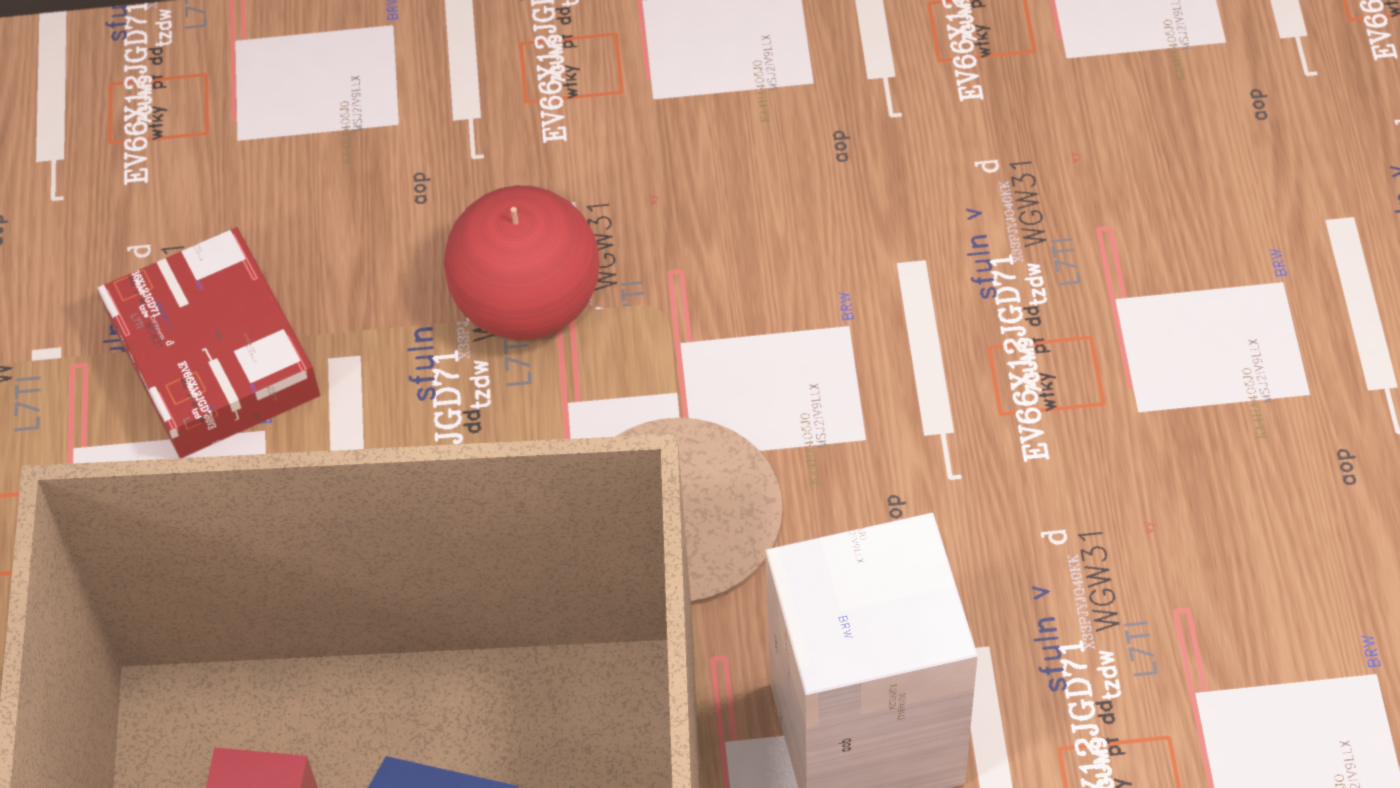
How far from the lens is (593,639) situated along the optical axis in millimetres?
1326

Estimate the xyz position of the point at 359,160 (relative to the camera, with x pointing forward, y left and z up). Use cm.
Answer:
(147.5, 16.7, 11.4)

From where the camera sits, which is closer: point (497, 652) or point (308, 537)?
point (308, 537)

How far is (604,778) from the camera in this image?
4.252 feet

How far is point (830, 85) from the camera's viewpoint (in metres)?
1.49

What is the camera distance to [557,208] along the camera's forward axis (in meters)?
1.38

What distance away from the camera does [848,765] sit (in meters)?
1.25

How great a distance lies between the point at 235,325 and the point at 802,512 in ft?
0.91

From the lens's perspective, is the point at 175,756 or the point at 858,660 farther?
the point at 175,756

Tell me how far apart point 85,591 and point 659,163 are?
369mm

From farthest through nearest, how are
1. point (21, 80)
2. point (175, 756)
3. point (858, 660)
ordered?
point (21, 80), point (175, 756), point (858, 660)

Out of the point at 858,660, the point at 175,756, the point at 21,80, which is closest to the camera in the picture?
the point at 858,660

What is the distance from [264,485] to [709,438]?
10.02 inches

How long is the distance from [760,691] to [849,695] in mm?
134

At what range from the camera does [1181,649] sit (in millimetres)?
1322

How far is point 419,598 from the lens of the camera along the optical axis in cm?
128.7

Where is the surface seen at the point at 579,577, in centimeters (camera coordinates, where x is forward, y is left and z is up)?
(127.6, 5.1, -7.8)

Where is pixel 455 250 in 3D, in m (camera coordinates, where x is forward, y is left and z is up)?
(1.379, 0.112, 0.066)

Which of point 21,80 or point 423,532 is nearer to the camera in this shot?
point 423,532

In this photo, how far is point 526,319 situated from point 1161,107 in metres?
0.34

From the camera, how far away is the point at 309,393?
139.8 cm

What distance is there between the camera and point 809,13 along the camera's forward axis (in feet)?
4.96

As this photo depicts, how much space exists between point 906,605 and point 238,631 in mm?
304
